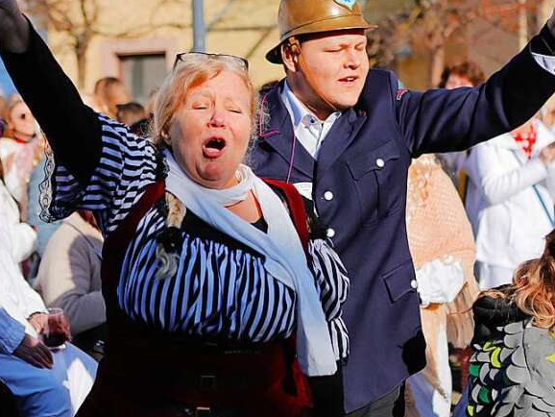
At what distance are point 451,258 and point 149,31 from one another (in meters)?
15.1

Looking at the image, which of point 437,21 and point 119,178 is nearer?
point 119,178

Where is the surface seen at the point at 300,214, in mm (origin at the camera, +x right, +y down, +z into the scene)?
(57, 16, 3354)

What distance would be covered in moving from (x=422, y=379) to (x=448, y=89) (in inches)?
83.3

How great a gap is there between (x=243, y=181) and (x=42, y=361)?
2.40m

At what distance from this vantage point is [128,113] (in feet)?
28.7

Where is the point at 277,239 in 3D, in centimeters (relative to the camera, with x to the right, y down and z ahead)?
(0, 8, 321)

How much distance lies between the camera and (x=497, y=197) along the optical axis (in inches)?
295

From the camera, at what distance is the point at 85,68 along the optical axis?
67.8 feet

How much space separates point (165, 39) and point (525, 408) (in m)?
17.4

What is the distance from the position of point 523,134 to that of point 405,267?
13.7 feet

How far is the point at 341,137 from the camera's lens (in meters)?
3.96

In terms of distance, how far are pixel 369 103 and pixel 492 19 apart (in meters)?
13.9

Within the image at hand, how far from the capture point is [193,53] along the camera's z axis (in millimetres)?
3323

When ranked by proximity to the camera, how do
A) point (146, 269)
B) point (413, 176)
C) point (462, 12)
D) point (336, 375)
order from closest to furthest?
point (146, 269)
point (336, 375)
point (413, 176)
point (462, 12)

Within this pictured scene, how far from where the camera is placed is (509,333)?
3.50 meters

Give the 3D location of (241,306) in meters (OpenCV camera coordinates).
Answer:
(-0.08, 0.23, 3.06)

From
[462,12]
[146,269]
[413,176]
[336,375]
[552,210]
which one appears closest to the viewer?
[146,269]

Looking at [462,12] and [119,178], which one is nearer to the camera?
[119,178]

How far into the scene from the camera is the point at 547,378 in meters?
3.42

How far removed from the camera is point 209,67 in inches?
127

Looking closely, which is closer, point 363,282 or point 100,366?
point 100,366

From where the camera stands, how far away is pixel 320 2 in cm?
395
